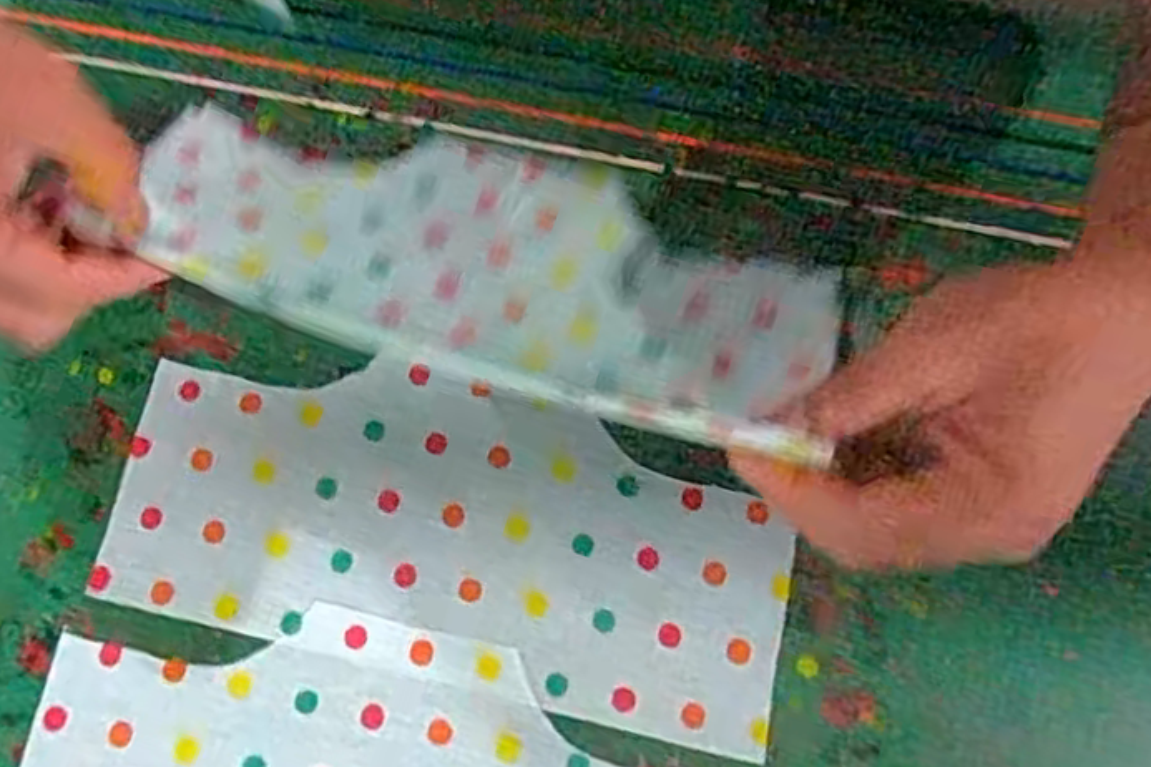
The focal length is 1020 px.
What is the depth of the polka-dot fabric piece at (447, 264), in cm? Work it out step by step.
Edges: (142, 167), (835, 362)
Physical size ~ 29.7 cm
Size in the image = sqrt((835 - 142)**2 + (362 - 167)**2) = 720 px
Depth = focal length * physical size / size in the image = 1020 * 29.7 / 720 = 42.1 cm
